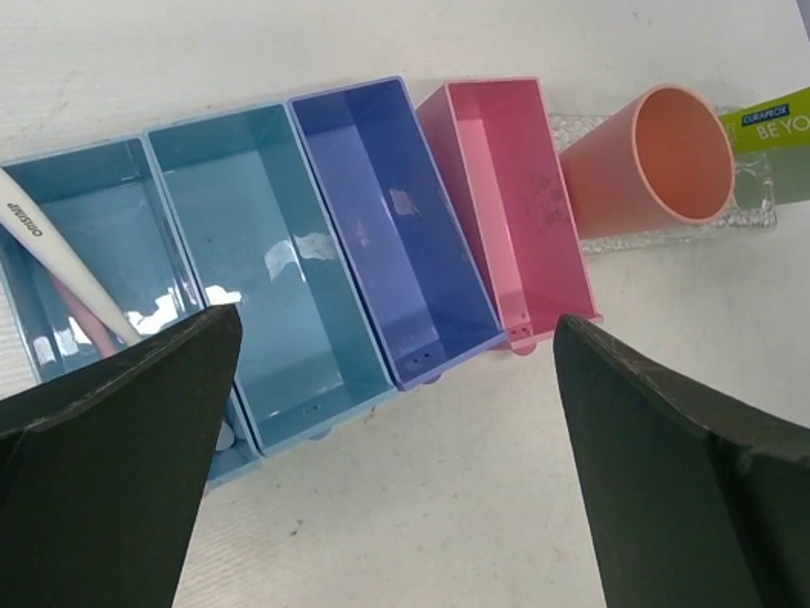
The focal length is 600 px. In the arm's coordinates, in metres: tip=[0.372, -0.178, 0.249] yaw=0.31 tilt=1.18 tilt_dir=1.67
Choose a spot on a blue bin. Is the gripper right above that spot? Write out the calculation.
Blue bin: at (242, 198)
Where the gripper would land: (234, 369)
Error right in the picture ≈ -0.005 m
Error up in the picture ≈ 0.103 m
Picture right, in the arm's axes = (cos(yaw), sin(yaw)) = (cos(0.31), sin(0.31)) = (0.952, 0.305)
Picture up, in the arm's axes = (-sin(yaw), cos(yaw)) = (-0.305, 0.952)
Move = error right × picture right + error up × picture up = -0.005 × (0.952, 0.305) + 0.103 × (-0.305, 0.952) = (-0.036, 0.097) m
New position = tip + move = (0.372, -0.178) + (-0.036, 0.097) = (0.336, -0.081) m
Distance to move = √((-0.036)² + 0.097²) = 0.103 m
Lined up (within 0.02 m)? 0.103 ≥ 0.02, so no
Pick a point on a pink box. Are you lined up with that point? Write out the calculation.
Pink box: at (487, 132)
Where the gripper would land: (234, 369)
Error right in the picture ≈ 0.168 m
Error up in the picture ≈ 0.180 m
Picture right, in the arm's axes = (cos(yaw), sin(yaw)) = (cos(0.31), sin(0.31)) = (0.952, 0.305)
Picture up, in the arm's axes = (-sin(yaw), cos(yaw)) = (-0.305, 0.952)
Move = error right × picture right + error up × picture up = 0.168 × (0.952, 0.305) + 0.180 × (-0.305, 0.952) = (0.105, 0.223) m
New position = tip + move = (0.372, -0.178) + (0.105, 0.223) = (0.477, 0.045) m
Distance to move = √(0.105² + 0.223²) = 0.246 m
Lined up (within 0.02 m)? 0.246 ≥ 0.02, so no
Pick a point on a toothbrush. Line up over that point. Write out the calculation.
Toothbrush: at (5, 198)
Where the gripper would land: (234, 369)
Error right in the picture ≈ -0.114 m
Error up in the picture ≈ 0.064 m
Picture right, in the arm's axes = (cos(yaw), sin(yaw)) = (cos(0.31), sin(0.31)) = (0.952, 0.305)
Picture up, in the arm's axes = (-sin(yaw), cos(yaw)) = (-0.305, 0.952)
Move = error right × picture right + error up × picture up = -0.114 × (0.952, 0.305) + 0.064 × (-0.305, 0.952) = (-0.128, 0.026) m
New position = tip + move = (0.372, -0.178) + (-0.128, 0.026) = (0.244, -0.152) m
Distance to move = √((-0.128)² + 0.026²) = 0.131 m
Lined up before moving (within 0.02 m)? 0.131 ≥ 0.02, so no
